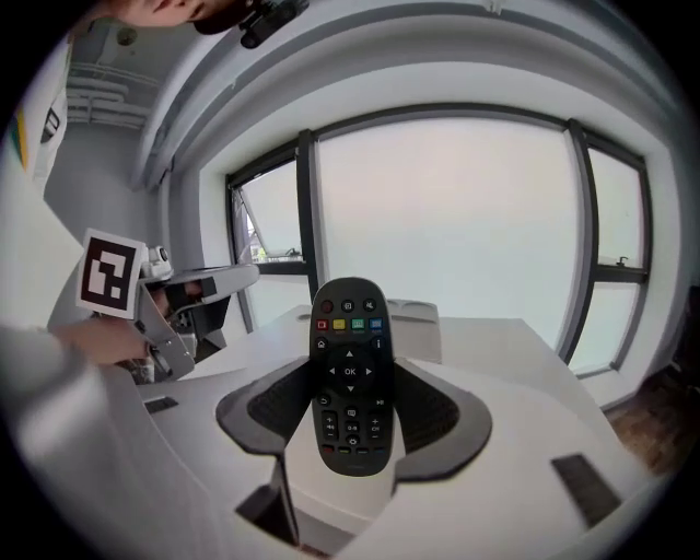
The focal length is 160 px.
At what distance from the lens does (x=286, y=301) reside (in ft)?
4.121

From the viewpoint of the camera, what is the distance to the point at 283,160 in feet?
3.082

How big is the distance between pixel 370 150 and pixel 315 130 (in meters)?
0.392

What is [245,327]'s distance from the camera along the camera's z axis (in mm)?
1452

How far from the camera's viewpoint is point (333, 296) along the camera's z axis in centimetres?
10.9

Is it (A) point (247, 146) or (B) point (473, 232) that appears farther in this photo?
(A) point (247, 146)

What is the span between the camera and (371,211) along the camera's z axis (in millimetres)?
874

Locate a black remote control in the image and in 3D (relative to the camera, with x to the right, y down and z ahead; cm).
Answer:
(351, 372), at (0.0, 5.9, 9.7)

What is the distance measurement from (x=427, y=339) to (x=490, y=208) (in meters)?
0.790

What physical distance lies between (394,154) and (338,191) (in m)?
0.379

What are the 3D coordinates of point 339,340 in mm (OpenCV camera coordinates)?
(-8, 40, 104)

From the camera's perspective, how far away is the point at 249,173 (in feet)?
3.495

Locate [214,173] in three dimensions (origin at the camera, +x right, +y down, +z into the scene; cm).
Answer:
(-119.2, -92.3, 104.5)

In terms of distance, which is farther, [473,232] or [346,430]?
[473,232]

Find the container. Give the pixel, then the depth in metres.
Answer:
(421, 323), 0.362 metres

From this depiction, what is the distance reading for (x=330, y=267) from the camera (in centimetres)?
104.6

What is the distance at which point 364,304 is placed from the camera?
4.20 inches

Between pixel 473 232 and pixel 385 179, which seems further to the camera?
pixel 385 179

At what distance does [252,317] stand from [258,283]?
0.409m
